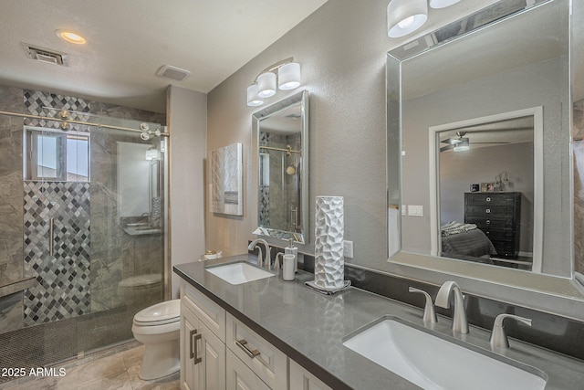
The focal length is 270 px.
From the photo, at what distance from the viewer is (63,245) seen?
256 centimetres

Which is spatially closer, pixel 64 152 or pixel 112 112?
pixel 64 152

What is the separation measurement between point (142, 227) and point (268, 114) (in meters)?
1.74

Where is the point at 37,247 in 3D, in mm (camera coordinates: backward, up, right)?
(-2752, -545, -2616)

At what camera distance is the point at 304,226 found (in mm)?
1658

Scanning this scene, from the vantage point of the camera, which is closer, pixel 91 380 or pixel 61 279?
pixel 91 380

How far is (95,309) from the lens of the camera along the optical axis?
248cm

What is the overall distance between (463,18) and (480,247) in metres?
0.85

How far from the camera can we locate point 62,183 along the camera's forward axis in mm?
2527

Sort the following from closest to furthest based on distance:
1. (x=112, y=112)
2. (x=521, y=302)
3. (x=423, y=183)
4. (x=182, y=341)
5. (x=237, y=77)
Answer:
(x=521, y=302) < (x=423, y=183) < (x=182, y=341) < (x=237, y=77) < (x=112, y=112)

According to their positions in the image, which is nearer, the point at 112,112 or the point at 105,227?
the point at 105,227

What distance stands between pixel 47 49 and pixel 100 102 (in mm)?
1245

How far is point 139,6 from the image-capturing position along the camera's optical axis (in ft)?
5.13

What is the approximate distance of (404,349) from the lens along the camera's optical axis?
94 cm

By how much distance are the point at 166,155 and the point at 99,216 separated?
2.72 ft

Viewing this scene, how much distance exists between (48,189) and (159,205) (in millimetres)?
1011

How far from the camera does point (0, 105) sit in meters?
2.64

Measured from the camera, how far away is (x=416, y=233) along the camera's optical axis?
1.15 meters

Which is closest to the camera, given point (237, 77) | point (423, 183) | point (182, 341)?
point (423, 183)

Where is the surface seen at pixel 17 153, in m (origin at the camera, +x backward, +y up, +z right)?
(-2.69, 0.41, -2.76)

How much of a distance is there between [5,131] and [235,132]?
2332 millimetres

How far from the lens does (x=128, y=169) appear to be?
258cm

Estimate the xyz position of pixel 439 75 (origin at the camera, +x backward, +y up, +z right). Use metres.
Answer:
(-1.09, 0.49, 0.60)
